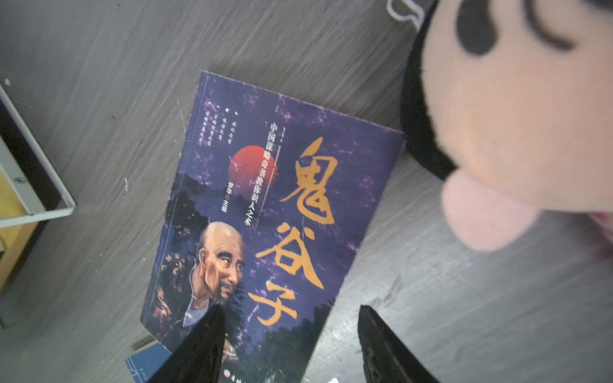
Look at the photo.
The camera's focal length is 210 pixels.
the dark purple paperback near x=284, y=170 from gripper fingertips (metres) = 0.076
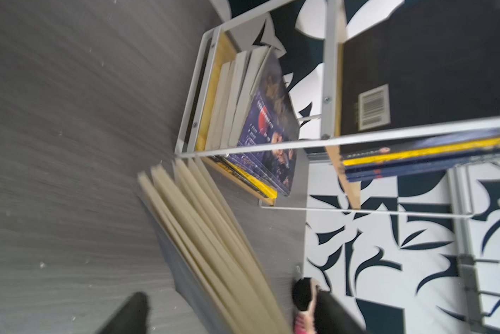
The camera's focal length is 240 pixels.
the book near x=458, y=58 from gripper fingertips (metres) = 0.267
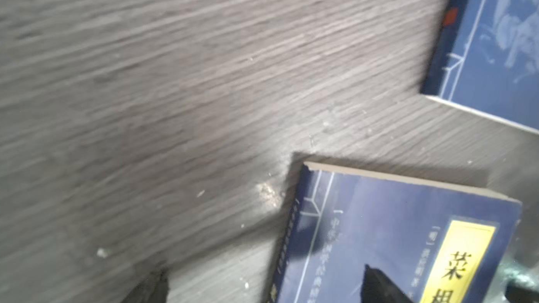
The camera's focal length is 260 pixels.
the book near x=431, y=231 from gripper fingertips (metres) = 0.086
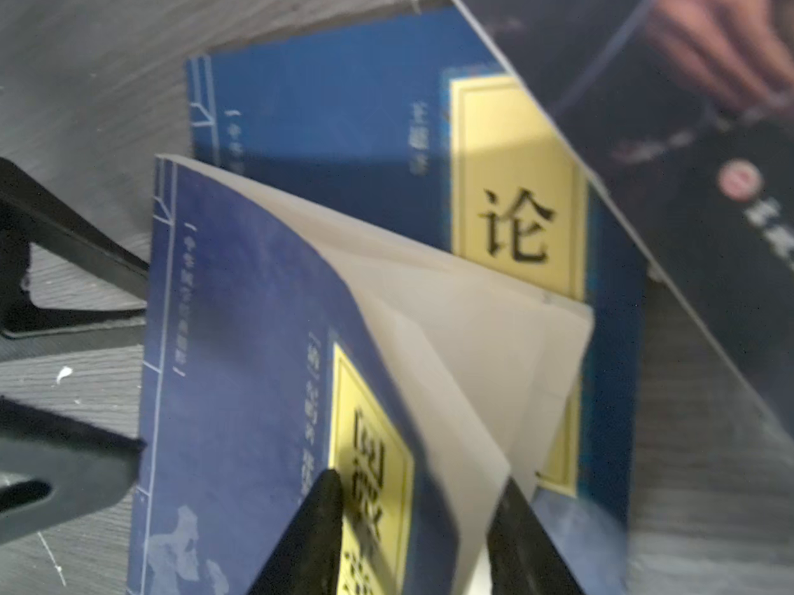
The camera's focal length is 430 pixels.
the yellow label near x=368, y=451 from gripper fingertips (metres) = 0.016
